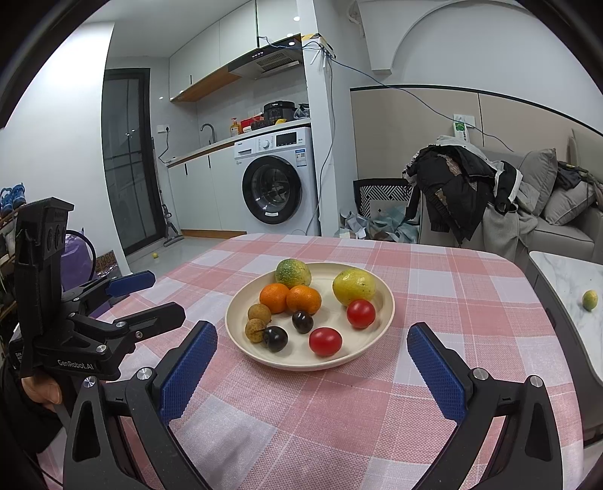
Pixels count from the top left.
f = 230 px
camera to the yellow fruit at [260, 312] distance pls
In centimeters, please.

Around 23.6 cm.

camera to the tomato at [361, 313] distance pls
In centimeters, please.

Around 22.6 cm.

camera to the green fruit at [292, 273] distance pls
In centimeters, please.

Around 27.8 cm.

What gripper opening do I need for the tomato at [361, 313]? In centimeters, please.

That'd be about 2.9 cm.

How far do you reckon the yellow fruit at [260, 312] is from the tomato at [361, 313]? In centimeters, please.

Estimated: 10.4 cm.

